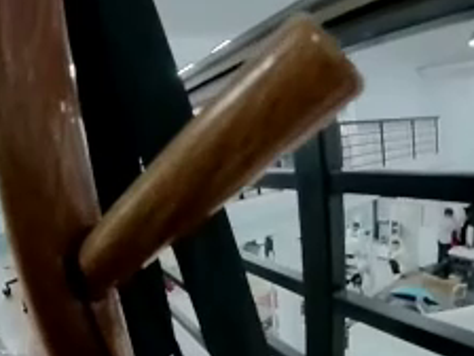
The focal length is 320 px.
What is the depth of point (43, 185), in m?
0.089
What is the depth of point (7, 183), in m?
0.088
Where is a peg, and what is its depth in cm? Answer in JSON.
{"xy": [208, 151], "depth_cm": 5.8}
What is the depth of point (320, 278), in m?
0.456
